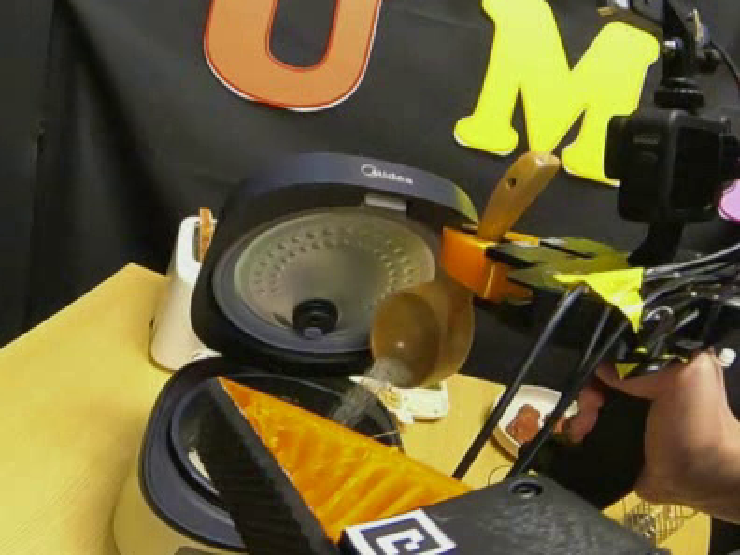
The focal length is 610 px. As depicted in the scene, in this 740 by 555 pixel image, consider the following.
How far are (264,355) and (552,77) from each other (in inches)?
27.46

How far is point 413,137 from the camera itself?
0.94 meters

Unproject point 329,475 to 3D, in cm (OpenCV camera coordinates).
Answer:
(-0.4, 4.6, 11.9)

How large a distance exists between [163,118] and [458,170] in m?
0.50

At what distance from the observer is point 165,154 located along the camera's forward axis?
36.52 inches

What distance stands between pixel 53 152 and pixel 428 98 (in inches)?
26.18

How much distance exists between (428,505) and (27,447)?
542 mm

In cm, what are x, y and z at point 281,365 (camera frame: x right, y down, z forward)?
(-7.6, 9.0, 54.0)

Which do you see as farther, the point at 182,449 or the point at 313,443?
the point at 182,449

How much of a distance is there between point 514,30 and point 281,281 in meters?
0.67

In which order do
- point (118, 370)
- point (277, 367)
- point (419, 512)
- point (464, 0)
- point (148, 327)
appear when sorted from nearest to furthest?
point (419, 512) → point (277, 367) → point (118, 370) → point (148, 327) → point (464, 0)

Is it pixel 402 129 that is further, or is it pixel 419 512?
pixel 402 129

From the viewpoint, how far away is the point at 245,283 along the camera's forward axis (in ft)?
1.57

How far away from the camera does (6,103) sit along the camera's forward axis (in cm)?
78.9

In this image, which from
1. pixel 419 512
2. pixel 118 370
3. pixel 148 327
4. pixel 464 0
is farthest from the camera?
pixel 464 0

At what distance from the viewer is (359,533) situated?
92mm

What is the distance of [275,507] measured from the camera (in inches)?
4.39

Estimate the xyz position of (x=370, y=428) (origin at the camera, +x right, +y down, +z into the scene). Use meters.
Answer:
(0.012, 0.149, 0.518)

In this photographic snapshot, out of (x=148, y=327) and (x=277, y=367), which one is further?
(x=148, y=327)

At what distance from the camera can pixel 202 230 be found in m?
0.73

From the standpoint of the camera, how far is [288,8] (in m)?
0.86

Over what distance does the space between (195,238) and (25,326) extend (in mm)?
616

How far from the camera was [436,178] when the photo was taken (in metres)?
0.42
